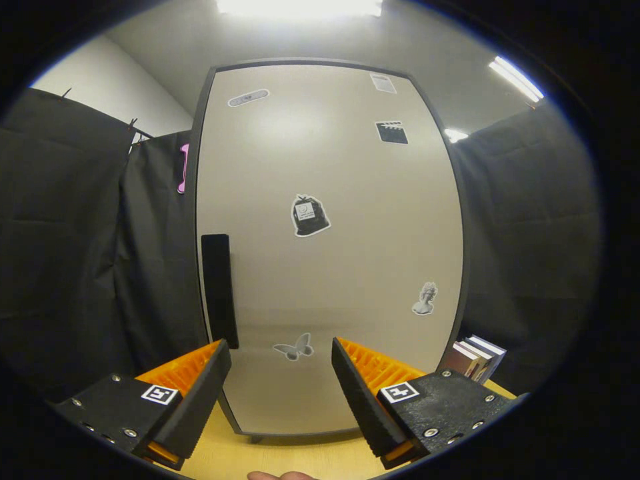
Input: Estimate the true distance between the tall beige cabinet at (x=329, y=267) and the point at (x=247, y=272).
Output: About 9.2 cm apart.
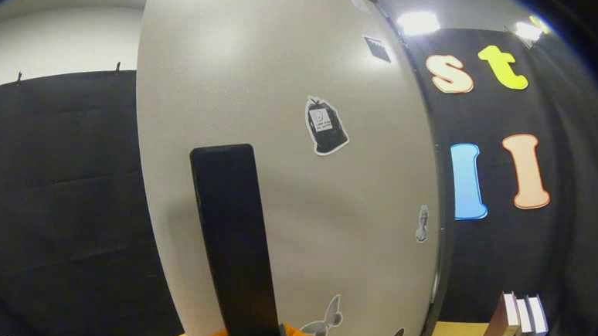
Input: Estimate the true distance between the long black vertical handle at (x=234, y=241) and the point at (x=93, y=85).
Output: About 125.2 cm apart.
